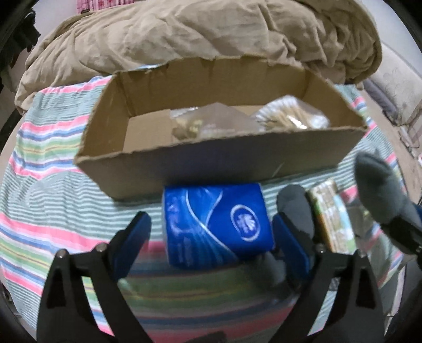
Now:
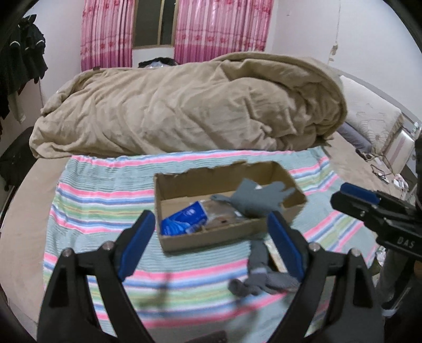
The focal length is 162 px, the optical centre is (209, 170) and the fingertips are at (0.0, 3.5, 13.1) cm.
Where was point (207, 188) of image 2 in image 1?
[203, 95]
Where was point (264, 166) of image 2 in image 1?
[294, 73]
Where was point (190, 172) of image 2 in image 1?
[172, 65]
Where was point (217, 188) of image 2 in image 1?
[218, 96]
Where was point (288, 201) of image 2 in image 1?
[336, 121]
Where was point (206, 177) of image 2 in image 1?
[201, 75]
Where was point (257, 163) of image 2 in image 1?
[283, 65]
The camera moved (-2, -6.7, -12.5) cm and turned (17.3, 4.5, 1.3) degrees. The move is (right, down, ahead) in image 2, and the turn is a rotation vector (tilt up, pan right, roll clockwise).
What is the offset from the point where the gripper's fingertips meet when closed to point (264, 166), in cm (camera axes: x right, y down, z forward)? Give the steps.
Same point in image 1: (294, 73)
Lens distortion: too large to triangulate
Estimated depth ≈ 33.0 cm
Right of the camera ≈ 11.5 cm
Down from the camera ≈ -1.0 cm
Offset = (right, down, depth) - fingertips = (11.5, -1.0, 33.0) - (0.0, 3.5, 13.1) = (11.5, -4.5, 19.9) cm
Would the fingertips close on that exact spot? no
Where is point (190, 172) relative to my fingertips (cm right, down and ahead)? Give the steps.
Same point in image 1: (172, 65)
Lens distortion: too large to triangulate
Estimated depth ≈ 29.1 cm
Right of the camera = (x - centre x) * depth / focal length = (190 - 209) * 29.1 / 162 = -3.4 cm
Down from the camera = (y - centre y) * depth / focal length = (172 - 170) * 29.1 / 162 = 0.4 cm
Offset = (right, down, depth) - fingertips = (-3.4, 0.4, 29.1) - (0.0, 3.5, 13.1) = (-3.4, -3.1, 16.0) cm
Would the fingertips close on that exact spot? no
